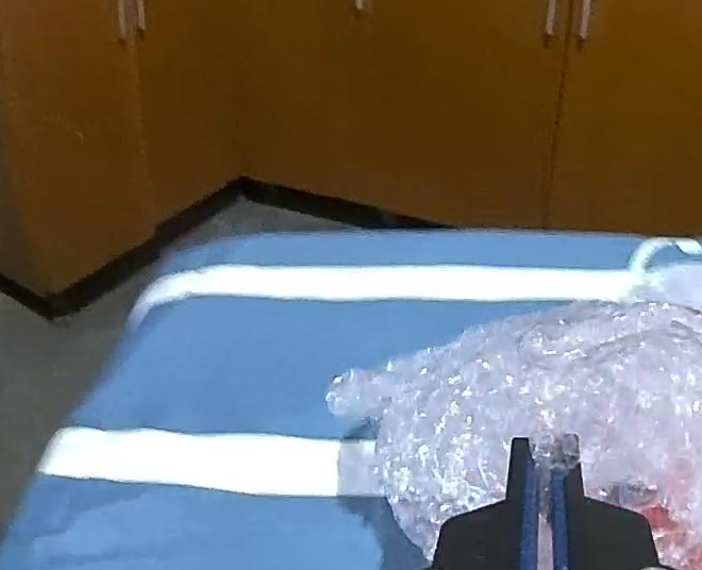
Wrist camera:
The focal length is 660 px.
Input: what is distance between the spot at <603, 412> and the spot at <320, 402>
In m, please.
Output: 0.175 m
Input: what is distance between the spot at <365, 218> and the spot at <251, 56>
In m, please.
Output: 0.451 m
Input: what is distance between the spot at <74, 277> and the spot at <519, 163>
In m, please.
Output: 0.906 m
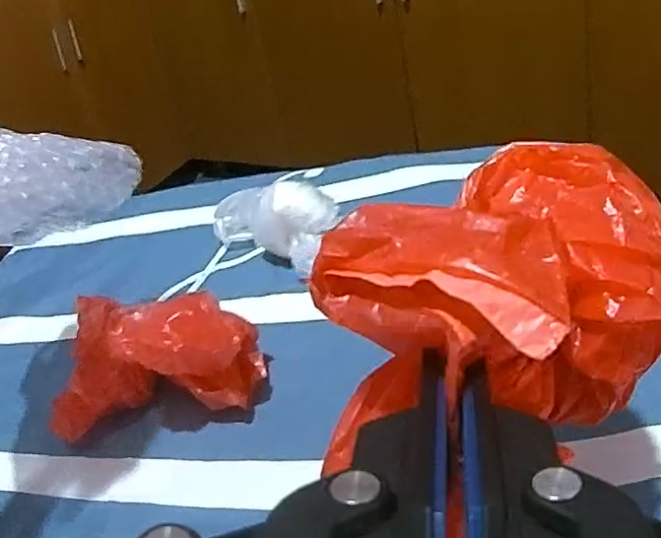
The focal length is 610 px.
Input: what is distance between the spot at <119, 276> and the spot at <124, 52>
In m, please.
Output: 1.216 m
Input: what is distance between the spot at <472, 387> and the spot at <593, 395>
In m, please.
Output: 0.039 m
Input: what is distance between the spot at <24, 457> and the spot at <395, 258>
In m, please.
Output: 0.315 m
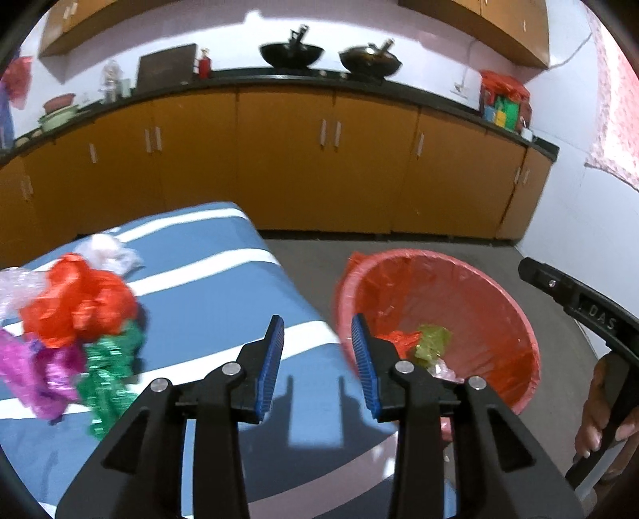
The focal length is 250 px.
Input: what is distance between the spot at <341, 298> and the spot at <209, 210>
In m, please.
Output: 0.277 m
Input: what is distance between the spot at <436, 331> and the spot at <341, 83>
In m, please.
Output: 0.906 m
Input: what is distance between the spot at <498, 280> and the spot at <425, 453>
In m, please.
Output: 1.458 m
